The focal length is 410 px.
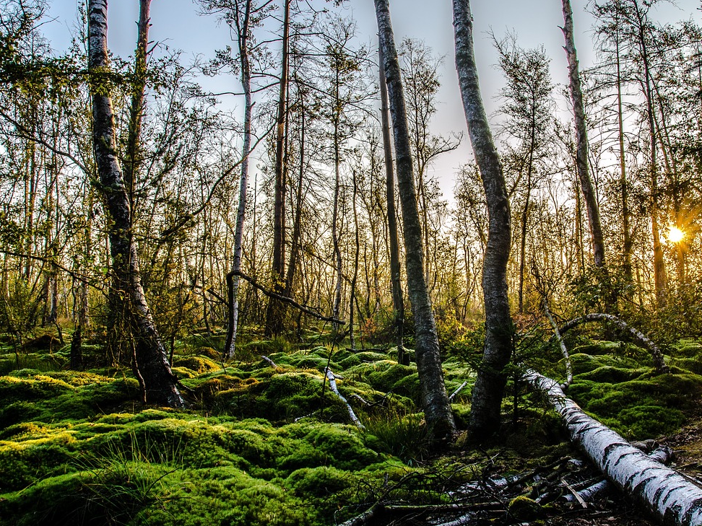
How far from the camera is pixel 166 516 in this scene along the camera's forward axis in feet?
8.32

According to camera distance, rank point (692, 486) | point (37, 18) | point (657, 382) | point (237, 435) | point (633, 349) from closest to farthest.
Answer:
point (692, 486)
point (237, 435)
point (657, 382)
point (633, 349)
point (37, 18)

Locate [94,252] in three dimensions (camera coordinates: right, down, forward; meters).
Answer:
(-2.81, -0.12, 4.88)

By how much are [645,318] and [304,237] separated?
16.7 meters

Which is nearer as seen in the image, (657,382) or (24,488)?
(24,488)

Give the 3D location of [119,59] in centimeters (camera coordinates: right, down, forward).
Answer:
(-286, -256, 541)

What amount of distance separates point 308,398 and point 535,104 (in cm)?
1181

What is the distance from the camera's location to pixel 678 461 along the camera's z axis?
3.09m

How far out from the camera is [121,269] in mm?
4911

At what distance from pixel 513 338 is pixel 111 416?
12.7 ft

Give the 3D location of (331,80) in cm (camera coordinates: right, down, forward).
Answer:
(-62, -620, 1385)

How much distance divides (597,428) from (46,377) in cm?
594

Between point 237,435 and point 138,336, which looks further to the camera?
point 138,336

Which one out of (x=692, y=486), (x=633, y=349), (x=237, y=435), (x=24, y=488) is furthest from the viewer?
(x=633, y=349)

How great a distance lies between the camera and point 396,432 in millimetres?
4151

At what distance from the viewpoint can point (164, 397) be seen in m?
5.11

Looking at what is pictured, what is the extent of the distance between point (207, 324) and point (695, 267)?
1084 centimetres

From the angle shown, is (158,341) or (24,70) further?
(158,341)

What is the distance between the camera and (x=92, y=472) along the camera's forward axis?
109 inches

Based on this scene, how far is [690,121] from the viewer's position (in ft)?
29.9

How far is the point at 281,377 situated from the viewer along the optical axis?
5627mm

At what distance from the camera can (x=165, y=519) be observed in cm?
252

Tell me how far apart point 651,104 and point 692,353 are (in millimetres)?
10556
